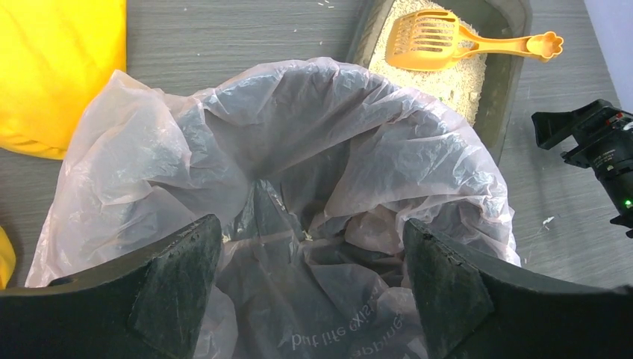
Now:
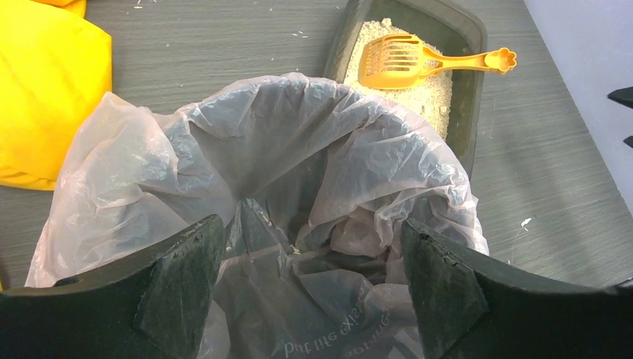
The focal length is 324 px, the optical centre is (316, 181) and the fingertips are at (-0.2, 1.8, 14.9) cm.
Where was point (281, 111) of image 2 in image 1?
[305, 98]
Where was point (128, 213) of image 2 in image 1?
[135, 211]
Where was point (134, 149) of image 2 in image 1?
[143, 141]
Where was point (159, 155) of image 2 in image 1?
[170, 149]
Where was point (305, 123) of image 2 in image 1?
[330, 113]
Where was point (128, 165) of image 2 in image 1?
[136, 159]
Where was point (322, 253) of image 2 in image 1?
[336, 242]
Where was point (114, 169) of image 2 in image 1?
[121, 163]
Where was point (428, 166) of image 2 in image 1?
[463, 172]
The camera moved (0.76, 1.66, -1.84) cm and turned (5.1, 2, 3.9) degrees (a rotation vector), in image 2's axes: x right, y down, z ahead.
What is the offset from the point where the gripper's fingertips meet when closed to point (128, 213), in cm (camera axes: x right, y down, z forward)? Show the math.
Match in image 1: (135, 211)
Lens distortion: small
Corrected for the turn = (135, 211) rotated by (-5.1, -2, -3.9) degrees = (121, 254)
Parallax in y = 254 - 213 = 41 px
Pixels from centre = 254 - 181 = 73 px
Depth = (focal length · move down - pixels from centre · move ahead) / parallax = (324 · 1.66 - 73 · (-1.84)) / 41 = (537.84 - (-134.32)) / 41 = 672.16 / 41 = 16.4 cm
Right of the camera = (x - centre x) · depth / focal length = (128 - 316) · 16.4 / 324 = -9.5 cm
Down from the camera = (y - centre y) · depth / focal length = (213 - 181) · 16.4 / 324 = 1.6 cm
Offset = (right, down, depth) - fingertips = (-9.5, 1.6, 16.4) - (-0.2, 1.8, 14.9) = (-9.3, -0.2, 1.5) cm
Is that point where the fingertips would close? no
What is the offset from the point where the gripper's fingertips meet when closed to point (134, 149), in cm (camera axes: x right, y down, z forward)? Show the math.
Match in image 1: (143, 141)
Lens distortion: small
Corrected for the turn = (143, 141) rotated by (-5.1, -2, -3.9) degrees = (128, 182)
Parallax in y = 182 - 149 = 33 px
Pixels from centre = 182 - 181 = 1 px
Depth = (focal length · move down - pixels from centre · move ahead) / parallax = (324 · 1.66 - 1 · (-1.84)) / 33 = (537.84 - (-1.84)) / 33 = 539.68 / 33 = 16.4 cm
Right of the camera = (x - centre x) · depth / focal length = (134 - 316) · 16.4 / 324 = -9.2 cm
Down from the camera = (y - centre y) · depth / focal length = (149 - 181) · 16.4 / 324 = -1.6 cm
Offset = (right, down, depth) - fingertips = (-9.2, -1.6, 16.4) - (-0.2, 1.8, 14.9) = (-9.0, -3.4, 1.5) cm
Is that point where the fingertips would close? no
